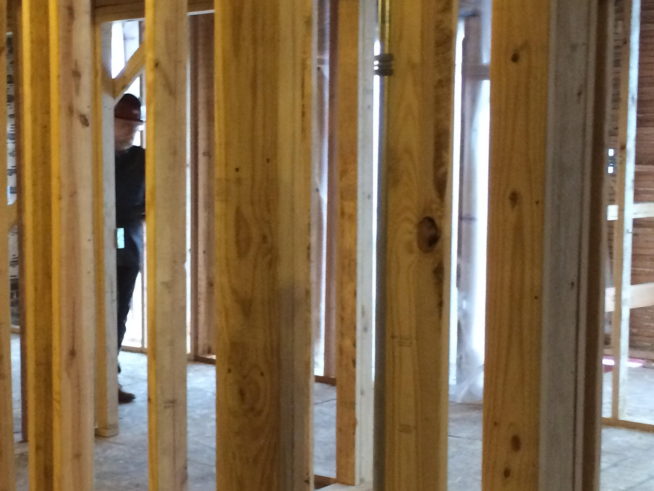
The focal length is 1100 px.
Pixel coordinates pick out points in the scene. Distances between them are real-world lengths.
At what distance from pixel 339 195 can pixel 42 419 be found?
5.57 ft

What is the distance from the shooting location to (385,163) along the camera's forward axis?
6.36ft

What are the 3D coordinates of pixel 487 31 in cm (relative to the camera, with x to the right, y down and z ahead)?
(83, -112, 595)

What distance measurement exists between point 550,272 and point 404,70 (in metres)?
0.57

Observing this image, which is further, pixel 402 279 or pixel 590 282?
pixel 590 282

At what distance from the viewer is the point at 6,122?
3.24 metres

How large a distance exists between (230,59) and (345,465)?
9.99ft

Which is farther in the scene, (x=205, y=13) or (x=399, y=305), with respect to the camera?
(x=205, y=13)

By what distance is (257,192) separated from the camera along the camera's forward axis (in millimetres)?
1662

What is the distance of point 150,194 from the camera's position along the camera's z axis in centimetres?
291

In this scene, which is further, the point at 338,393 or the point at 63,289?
the point at 338,393

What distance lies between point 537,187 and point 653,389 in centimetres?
461

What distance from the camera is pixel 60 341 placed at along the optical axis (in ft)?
10.0

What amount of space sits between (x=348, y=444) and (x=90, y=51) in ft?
6.73

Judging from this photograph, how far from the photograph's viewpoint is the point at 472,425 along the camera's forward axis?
213 inches

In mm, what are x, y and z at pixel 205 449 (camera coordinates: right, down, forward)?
(-539, 907, 4848)

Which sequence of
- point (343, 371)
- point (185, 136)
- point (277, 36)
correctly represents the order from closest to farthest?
point (277, 36) → point (185, 136) → point (343, 371)

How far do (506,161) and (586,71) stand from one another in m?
0.26

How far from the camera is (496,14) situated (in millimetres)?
2242

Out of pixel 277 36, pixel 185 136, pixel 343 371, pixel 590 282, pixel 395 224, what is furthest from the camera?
pixel 343 371

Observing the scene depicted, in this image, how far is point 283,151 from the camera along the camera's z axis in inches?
64.8

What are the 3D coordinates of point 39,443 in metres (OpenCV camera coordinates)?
(-0.86, 0.60, 3.22)

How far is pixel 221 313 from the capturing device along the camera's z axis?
67.4 inches
